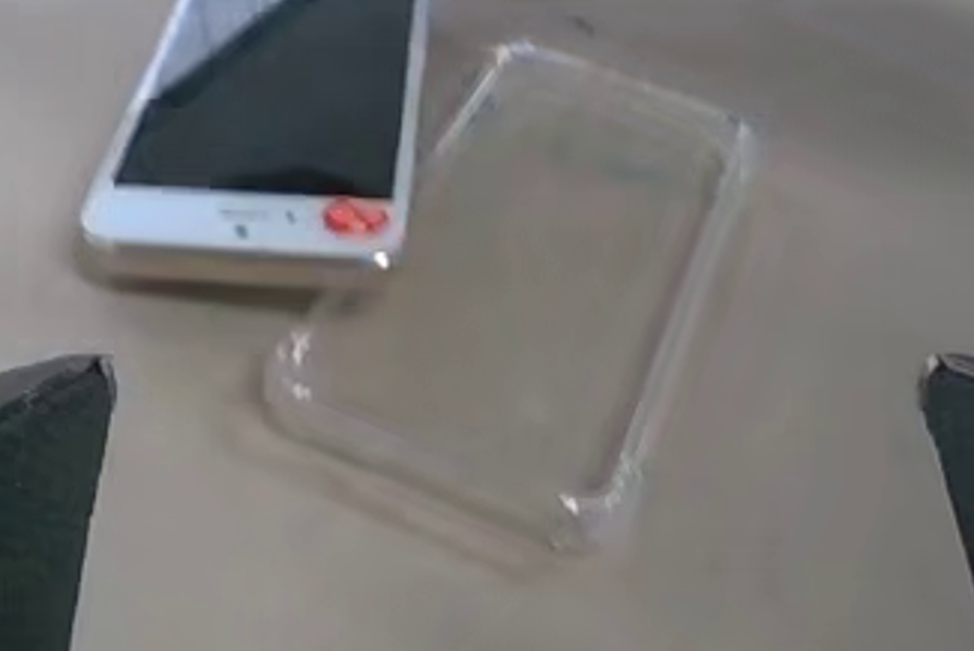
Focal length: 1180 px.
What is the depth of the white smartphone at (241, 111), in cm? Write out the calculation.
Physical size ≈ 5.2 cm
Endpoints: (132, 103), (419, 125)
Size in the image = √((419 − 132)² + (125 − 103)²) = 288 px
Distance = focal length × physical size / size in the image = 1180 × 5.2 / 288 = 21.3 cm
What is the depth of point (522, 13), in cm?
26.4
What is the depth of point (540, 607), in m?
0.15
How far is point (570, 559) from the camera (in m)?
0.16
